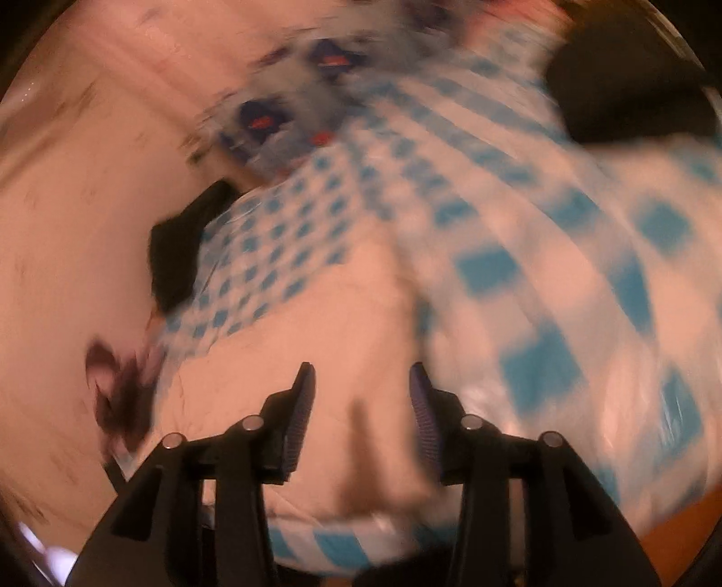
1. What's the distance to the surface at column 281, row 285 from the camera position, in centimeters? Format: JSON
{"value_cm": 61.6}
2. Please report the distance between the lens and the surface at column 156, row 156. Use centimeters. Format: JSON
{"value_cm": 101.9}
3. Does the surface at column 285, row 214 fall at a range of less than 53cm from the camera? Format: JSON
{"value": false}
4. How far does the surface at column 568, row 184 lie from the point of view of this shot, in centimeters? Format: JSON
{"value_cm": 21.7}
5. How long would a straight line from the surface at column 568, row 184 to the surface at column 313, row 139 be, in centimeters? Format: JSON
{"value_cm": 104.9}
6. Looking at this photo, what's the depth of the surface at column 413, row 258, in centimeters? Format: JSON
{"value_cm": 33.6}
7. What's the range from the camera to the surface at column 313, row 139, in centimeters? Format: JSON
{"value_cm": 100.5}
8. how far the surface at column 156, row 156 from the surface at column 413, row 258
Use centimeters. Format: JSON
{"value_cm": 151.0}
